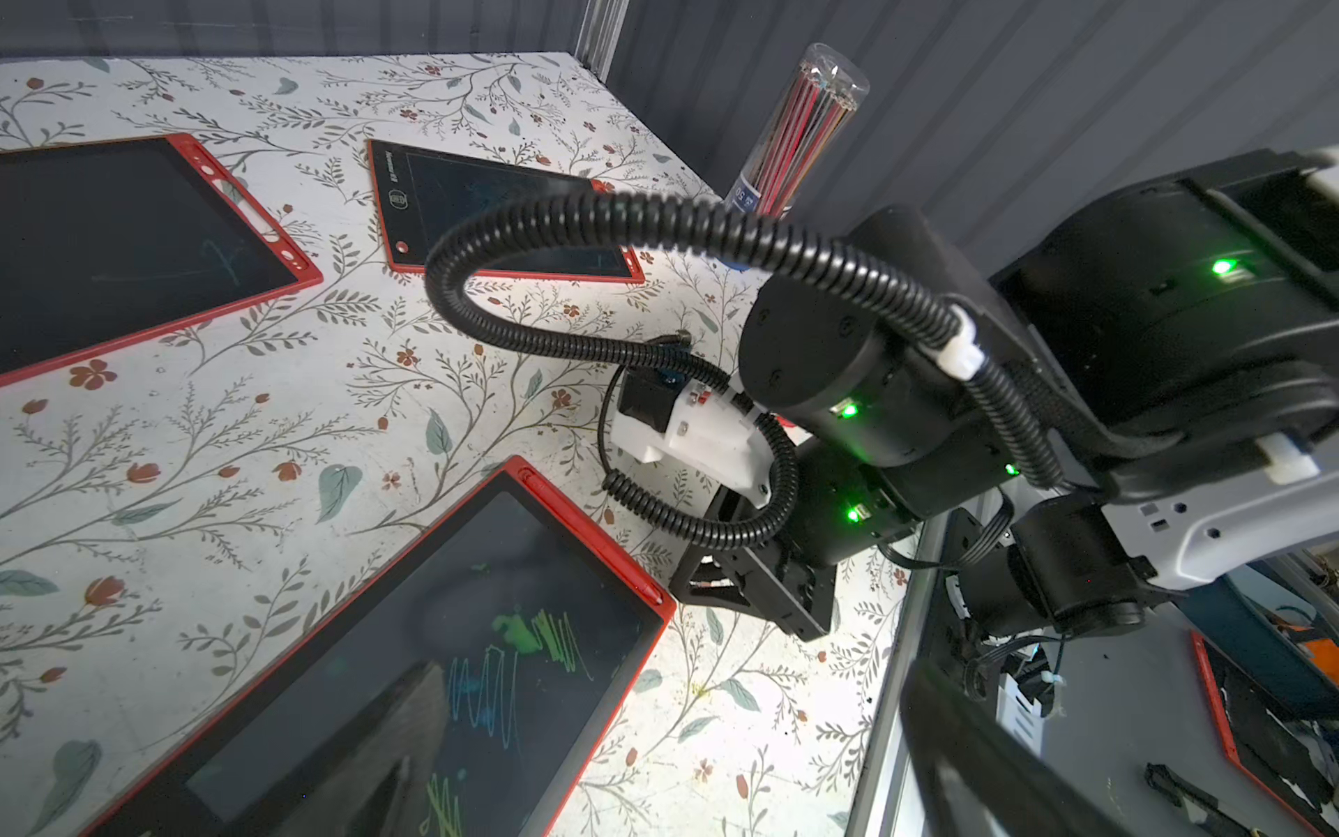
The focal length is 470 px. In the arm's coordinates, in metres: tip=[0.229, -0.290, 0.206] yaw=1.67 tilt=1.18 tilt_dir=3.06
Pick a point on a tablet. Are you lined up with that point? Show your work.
Tablet: pixel (429, 719)
Going straight down, the gripper lands at: (514, 760)
Offset right in the picture: about -0.043 m
Offset up in the picture: about -0.007 m (measured in the arm's xy plane; from this camera angle, the point appears above the landing spot)
Picture right, in the arm's axes = (cos(yaw), sin(yaw)) = (cos(1.67), sin(1.67)) = (-0.099, 0.995)
Picture up, in the arm's axes = (-sin(yaw), cos(yaw)) = (-0.995, -0.099)
Move = offset right * picture right + offset up * picture up = -0.043 * (-0.099, 0.995) + (-0.007) * (-0.995, -0.099) = (0.011, -0.042) m
Target = tip + move = (0.229, -0.290) + (0.011, -0.042) = (0.240, -0.332) m
Distance to move = sqrt(0.011^2 + (-0.042)^2) = 0.043 m
Lined up (within 0.02 m)? 0.043 >= 0.02, so no
